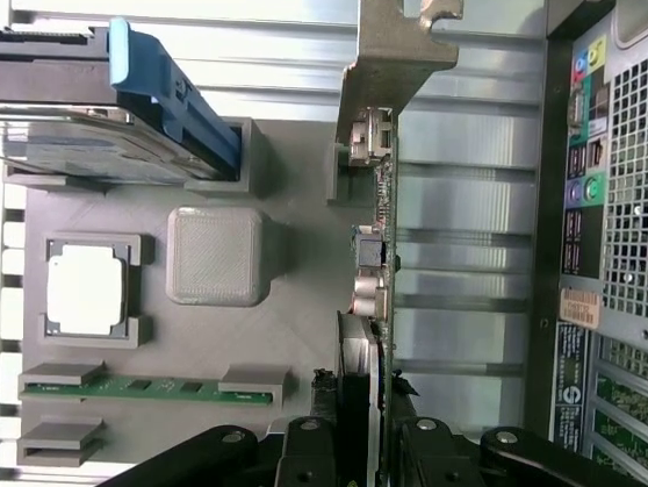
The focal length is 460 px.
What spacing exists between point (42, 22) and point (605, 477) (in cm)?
35.0

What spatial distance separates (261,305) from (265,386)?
0.05 metres

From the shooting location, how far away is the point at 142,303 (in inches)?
10.75

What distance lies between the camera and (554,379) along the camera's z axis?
25.6cm

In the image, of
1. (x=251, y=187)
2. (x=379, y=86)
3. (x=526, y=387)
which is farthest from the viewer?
(x=526, y=387)

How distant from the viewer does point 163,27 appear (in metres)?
0.28

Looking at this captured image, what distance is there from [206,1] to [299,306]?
19.2 centimetres

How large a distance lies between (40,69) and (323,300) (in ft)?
0.61

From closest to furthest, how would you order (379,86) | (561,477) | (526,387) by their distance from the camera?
(561,477) < (379,86) < (526,387)

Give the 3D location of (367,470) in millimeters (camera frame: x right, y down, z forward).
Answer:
(12, 61, 120)

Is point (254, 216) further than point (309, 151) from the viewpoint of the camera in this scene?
No

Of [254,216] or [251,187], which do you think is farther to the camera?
[251,187]

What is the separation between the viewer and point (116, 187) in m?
0.27

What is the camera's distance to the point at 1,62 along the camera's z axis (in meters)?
0.12

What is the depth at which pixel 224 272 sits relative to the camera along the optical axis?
0.13 m

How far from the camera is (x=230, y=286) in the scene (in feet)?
0.43

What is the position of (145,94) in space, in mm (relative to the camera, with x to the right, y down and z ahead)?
(-47, -39, 122)

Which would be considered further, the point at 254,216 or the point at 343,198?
the point at 343,198

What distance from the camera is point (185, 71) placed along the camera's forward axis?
0.28 metres

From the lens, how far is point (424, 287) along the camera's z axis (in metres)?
0.28

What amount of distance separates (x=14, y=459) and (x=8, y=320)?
0.284 feet

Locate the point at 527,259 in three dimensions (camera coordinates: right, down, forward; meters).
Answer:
(0.123, 0.010, 0.272)

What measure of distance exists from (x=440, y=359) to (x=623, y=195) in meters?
0.13
